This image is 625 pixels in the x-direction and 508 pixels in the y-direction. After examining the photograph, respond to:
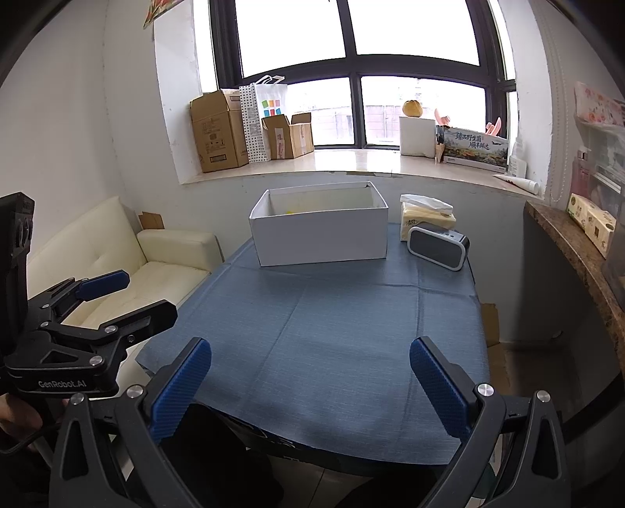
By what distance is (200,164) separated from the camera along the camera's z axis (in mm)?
1044

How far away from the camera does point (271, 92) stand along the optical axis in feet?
3.055

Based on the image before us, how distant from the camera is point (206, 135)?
0.937m

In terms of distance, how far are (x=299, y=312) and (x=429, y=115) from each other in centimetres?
108.7

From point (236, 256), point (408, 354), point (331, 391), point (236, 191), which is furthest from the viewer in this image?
point (236, 191)

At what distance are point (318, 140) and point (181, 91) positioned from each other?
2.599 feet

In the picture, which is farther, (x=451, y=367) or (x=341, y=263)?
(x=341, y=263)

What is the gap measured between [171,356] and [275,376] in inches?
7.62

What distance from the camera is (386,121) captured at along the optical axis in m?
1.014

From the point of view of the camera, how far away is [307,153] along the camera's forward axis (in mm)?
1083

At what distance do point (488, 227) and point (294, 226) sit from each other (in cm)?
62.4

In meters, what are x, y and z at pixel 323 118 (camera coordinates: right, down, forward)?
(0.082, -0.822, 1.115)

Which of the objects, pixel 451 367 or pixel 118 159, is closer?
pixel 451 367

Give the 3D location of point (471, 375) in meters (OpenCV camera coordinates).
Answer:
(0.232, 0.149, 0.259)

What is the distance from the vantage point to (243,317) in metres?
0.413

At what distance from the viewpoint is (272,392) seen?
292 millimetres

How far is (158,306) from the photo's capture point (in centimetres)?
12.4
